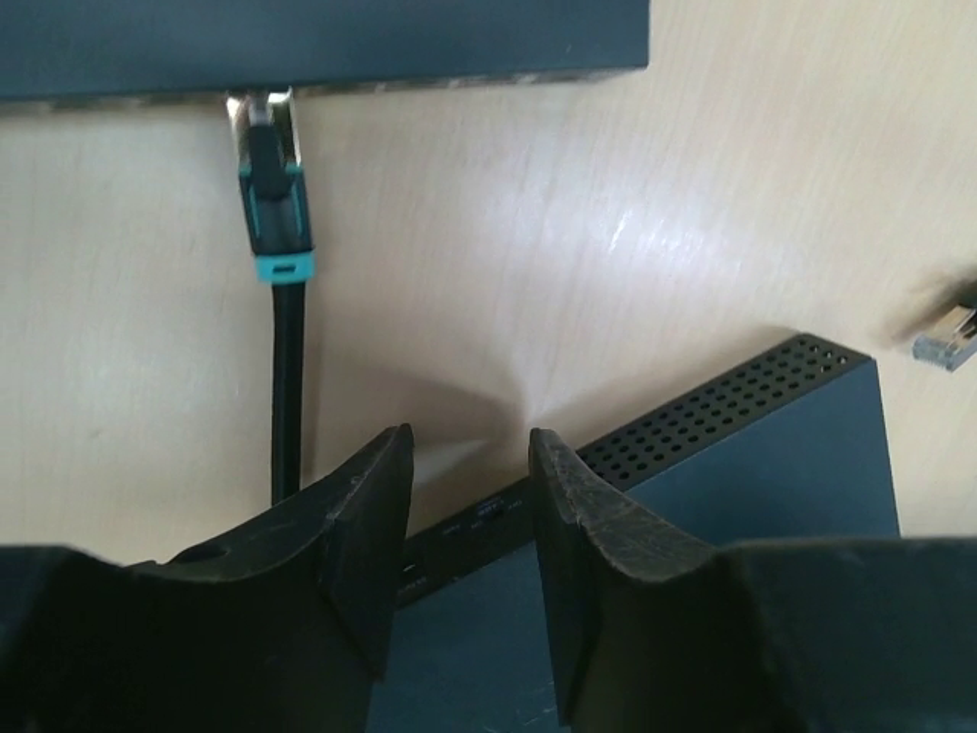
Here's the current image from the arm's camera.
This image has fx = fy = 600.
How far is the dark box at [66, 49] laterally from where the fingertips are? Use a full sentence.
In the left-right direction, the dark box at [66, 49] is displaced from the claw by 5.9 cm left.

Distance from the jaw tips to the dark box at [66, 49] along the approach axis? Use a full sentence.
The axial distance from the jaws to the dark box at [66, 49] is 1.4 cm.

